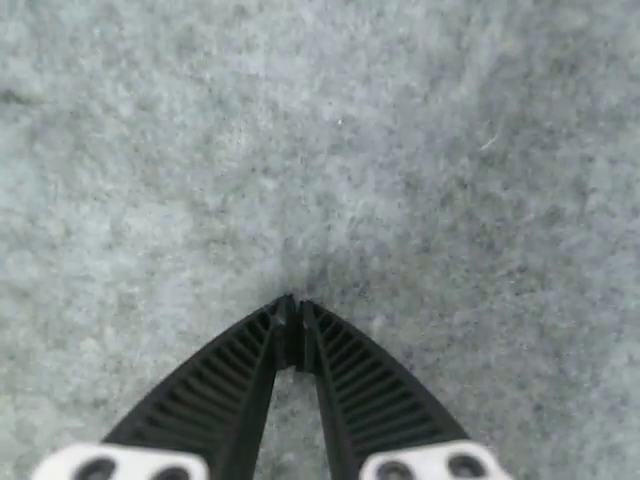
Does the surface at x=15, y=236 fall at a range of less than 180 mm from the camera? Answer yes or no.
Yes.

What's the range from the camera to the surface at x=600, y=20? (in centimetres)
12.0 cm.

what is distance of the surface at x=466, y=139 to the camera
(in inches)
4.7 in.

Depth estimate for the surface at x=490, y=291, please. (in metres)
0.123 m.

